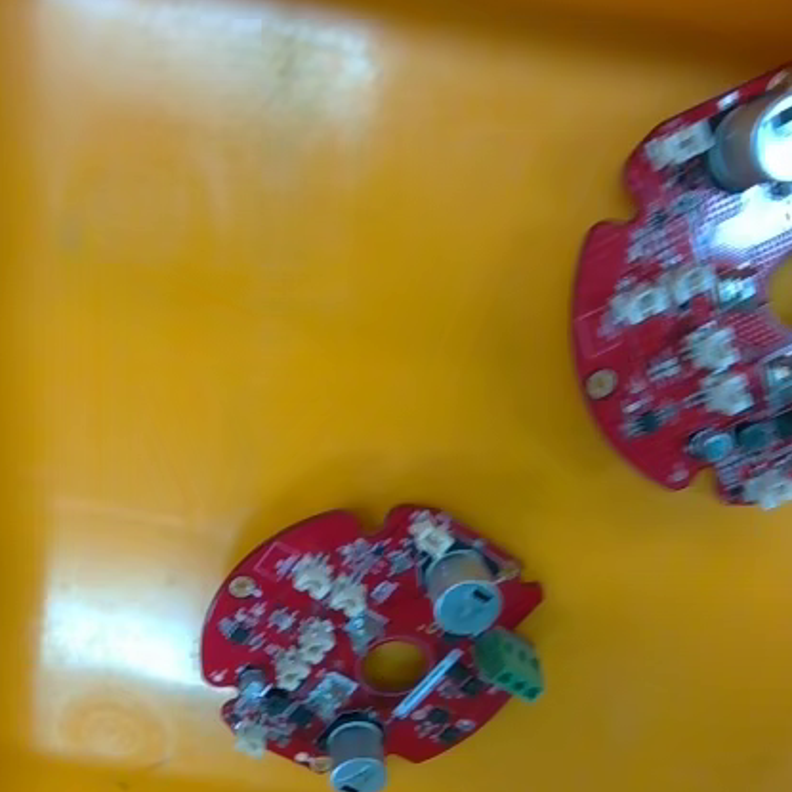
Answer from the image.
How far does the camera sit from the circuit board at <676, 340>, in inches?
6.5
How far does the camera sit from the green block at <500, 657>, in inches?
7.7
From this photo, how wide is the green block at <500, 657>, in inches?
0.8
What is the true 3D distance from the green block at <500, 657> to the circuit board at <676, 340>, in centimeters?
8.9
